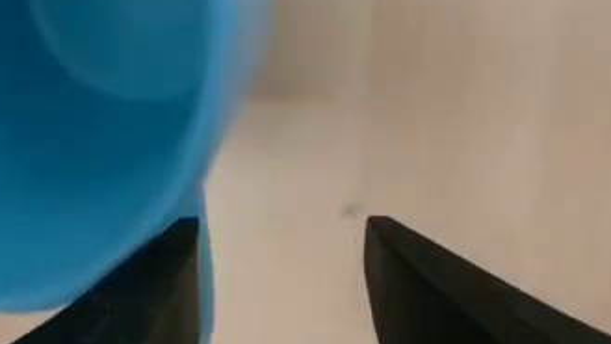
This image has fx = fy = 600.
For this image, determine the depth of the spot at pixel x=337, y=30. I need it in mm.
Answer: 165 mm
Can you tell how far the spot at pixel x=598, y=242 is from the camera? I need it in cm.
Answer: 17.9 cm
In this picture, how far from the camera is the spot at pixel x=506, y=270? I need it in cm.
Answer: 18.5 cm
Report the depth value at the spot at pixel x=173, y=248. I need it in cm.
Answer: 9.0 cm
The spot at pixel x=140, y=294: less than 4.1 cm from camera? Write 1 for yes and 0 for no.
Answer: 0
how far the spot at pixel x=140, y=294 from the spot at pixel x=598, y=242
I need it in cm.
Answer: 14.7 cm
